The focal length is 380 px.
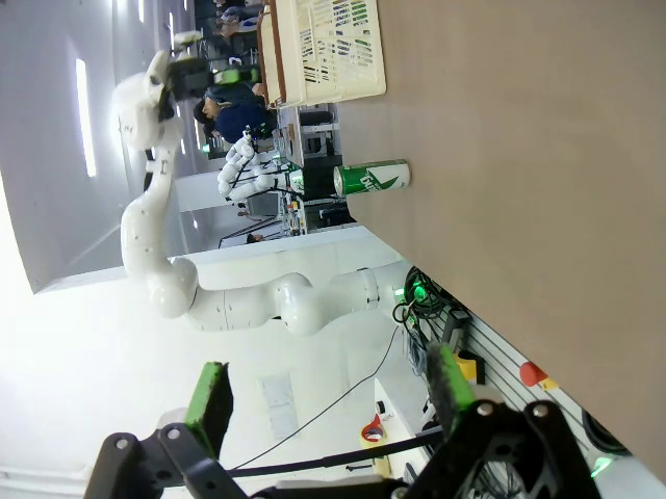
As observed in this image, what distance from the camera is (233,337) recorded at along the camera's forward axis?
202.3cm

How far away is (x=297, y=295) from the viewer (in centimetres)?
94.0

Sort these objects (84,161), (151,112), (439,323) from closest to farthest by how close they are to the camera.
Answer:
(151,112) → (439,323) → (84,161)

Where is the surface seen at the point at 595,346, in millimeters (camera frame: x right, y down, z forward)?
(258, 88, 297)

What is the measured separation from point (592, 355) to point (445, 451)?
0.32 metres

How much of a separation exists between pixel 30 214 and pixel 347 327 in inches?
82.29

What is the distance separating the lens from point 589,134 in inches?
10.45

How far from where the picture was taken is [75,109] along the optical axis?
2.37 m

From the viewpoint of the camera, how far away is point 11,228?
1.55 m

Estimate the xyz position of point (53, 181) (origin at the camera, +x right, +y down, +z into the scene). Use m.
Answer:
(-1.937, -0.526, 2.065)

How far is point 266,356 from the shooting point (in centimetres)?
210.9

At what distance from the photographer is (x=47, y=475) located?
6.749ft

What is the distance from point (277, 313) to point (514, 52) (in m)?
0.81

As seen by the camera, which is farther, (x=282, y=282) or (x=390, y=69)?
(x=282, y=282)

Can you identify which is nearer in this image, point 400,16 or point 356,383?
point 400,16

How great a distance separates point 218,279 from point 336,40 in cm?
144.8

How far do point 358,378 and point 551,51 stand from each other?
228.5 cm

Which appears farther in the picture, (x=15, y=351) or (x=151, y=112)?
(x=15, y=351)

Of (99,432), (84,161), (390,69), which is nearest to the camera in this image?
(390,69)

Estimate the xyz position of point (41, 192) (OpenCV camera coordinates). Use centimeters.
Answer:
(-189.7, -41.9, 189.9)

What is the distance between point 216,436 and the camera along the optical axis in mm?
114

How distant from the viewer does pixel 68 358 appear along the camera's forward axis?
6.006 feet

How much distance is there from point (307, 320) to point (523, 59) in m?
0.76
